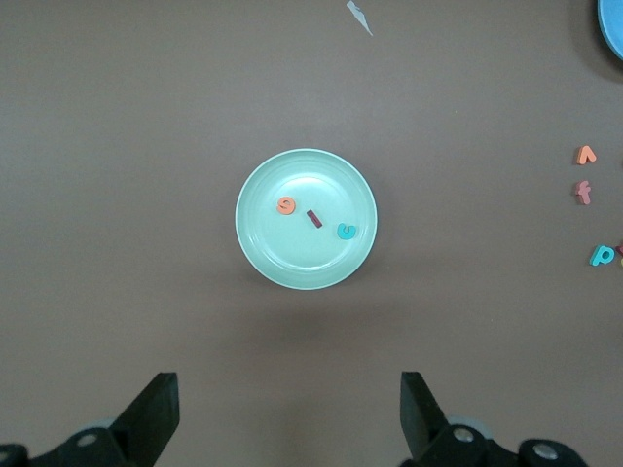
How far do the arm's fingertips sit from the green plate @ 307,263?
39.0 cm
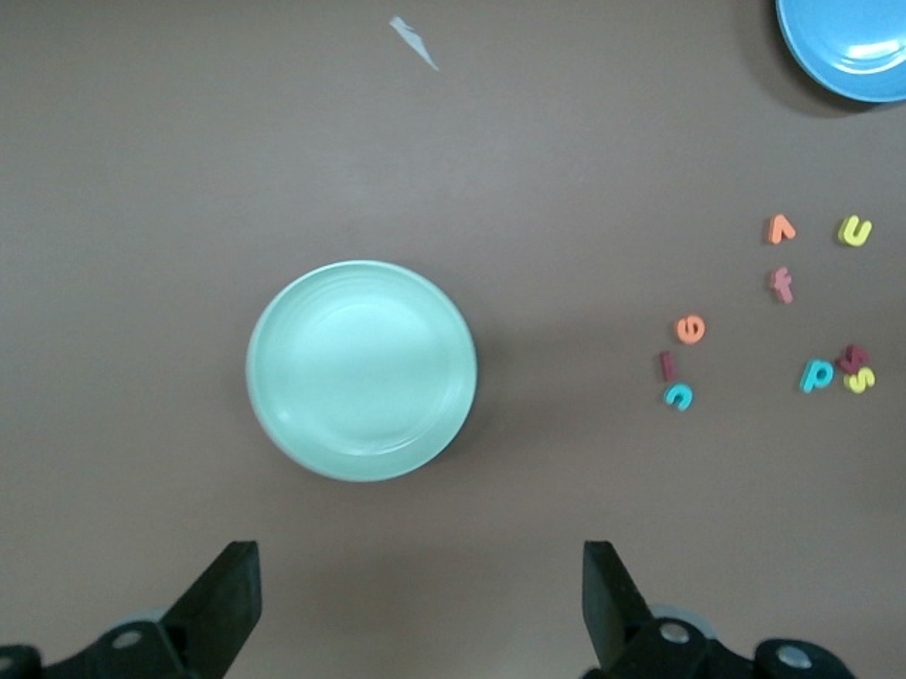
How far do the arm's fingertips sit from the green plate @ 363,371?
34.9 cm
